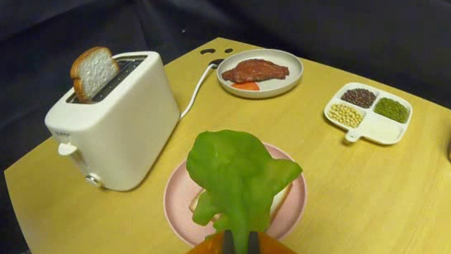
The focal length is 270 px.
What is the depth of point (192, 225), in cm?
34.7
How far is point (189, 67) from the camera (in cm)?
72.5
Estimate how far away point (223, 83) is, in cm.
59.5
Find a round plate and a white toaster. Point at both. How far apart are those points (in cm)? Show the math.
Round plate: at (272, 87), depth ≈ 60.0 cm
White toaster: at (111, 130), depth ≈ 35.0 cm
Difference across the image ≈ 27.4 cm
Depth difference = 60.0 - 35.0 = 25.0 cm
Distance = sqrt(difference across the image^2 + depth difference^2) = sqrt(27.4^2 + 25.0^2) = 37.1 cm
